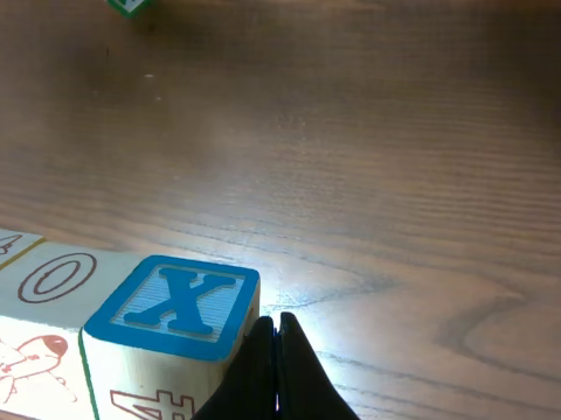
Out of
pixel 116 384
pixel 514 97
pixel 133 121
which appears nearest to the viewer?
pixel 116 384

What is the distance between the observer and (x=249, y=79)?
0.263 m

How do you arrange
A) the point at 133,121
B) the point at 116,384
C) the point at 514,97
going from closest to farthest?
the point at 116,384
the point at 514,97
the point at 133,121

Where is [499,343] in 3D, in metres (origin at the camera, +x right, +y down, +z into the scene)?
(0.146, 0.090, 0.257)

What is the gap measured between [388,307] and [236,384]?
0.222 meters

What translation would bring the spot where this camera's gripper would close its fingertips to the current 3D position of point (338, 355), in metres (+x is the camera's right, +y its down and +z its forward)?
(0.045, 0.069, 0.176)

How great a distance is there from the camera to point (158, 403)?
0.271 feet

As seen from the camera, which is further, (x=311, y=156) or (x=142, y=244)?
(x=142, y=244)

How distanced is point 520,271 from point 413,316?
7.5 centimetres

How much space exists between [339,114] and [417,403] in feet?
0.680

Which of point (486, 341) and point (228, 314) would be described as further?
point (486, 341)

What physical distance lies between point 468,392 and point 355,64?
0.236 metres

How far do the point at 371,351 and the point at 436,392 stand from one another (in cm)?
5.2

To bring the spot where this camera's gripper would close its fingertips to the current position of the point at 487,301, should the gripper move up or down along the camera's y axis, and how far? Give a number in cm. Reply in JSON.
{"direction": "down", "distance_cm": 2.7}

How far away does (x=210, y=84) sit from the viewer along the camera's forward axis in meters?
0.267

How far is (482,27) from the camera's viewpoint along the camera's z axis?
0.243 m

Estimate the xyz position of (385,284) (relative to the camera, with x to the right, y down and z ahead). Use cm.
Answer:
(7.2, 5.1, 26.3)

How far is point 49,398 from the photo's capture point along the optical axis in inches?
3.64

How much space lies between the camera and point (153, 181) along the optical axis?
278mm

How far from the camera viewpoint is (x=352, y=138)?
10.15 inches

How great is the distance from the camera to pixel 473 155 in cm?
25.0

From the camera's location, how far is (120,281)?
0.096 meters

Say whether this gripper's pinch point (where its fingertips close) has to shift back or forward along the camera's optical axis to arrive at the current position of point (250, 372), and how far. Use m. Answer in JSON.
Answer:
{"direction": "back", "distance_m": 0.030}

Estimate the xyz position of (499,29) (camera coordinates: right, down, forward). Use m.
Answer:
(0.138, -0.114, 0.242)

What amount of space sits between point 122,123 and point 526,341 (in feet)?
1.049

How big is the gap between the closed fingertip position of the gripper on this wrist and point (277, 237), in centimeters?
17.5

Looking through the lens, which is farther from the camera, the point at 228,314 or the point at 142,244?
the point at 142,244
